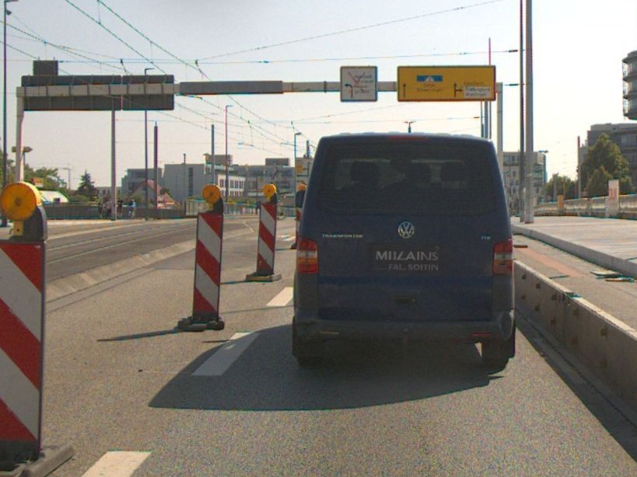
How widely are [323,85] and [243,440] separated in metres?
67.4

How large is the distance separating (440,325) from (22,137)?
227 feet

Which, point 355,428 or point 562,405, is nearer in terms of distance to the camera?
point 355,428

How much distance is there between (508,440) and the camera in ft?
25.3

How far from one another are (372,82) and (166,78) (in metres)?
12.4

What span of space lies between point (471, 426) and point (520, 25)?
49.9 metres

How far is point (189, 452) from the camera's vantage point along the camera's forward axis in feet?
24.4

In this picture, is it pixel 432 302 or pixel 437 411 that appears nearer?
pixel 437 411

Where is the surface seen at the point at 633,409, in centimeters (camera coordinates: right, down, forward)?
(218, 113, 860)

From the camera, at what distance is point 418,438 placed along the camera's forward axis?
25.4ft

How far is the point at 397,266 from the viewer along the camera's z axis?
9773 millimetres

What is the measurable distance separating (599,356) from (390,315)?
74.5 inches

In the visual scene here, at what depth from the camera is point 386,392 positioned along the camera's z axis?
9438 millimetres

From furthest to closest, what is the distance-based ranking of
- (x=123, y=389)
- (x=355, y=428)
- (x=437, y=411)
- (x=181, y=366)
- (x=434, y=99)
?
(x=434, y=99) → (x=181, y=366) → (x=123, y=389) → (x=437, y=411) → (x=355, y=428)

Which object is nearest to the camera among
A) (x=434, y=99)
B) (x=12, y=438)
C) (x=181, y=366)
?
(x=12, y=438)

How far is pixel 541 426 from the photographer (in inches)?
322

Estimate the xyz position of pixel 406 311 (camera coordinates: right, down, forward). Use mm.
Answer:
(685, 541, 9758)

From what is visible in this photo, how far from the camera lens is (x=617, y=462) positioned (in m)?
7.03

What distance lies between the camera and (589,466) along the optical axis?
6770mm

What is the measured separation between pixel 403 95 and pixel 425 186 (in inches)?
2540

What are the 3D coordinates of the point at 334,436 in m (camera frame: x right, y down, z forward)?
(0.10, 1.16, 7.76)

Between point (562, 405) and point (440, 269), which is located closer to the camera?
point (562, 405)

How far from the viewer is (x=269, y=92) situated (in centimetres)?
7455
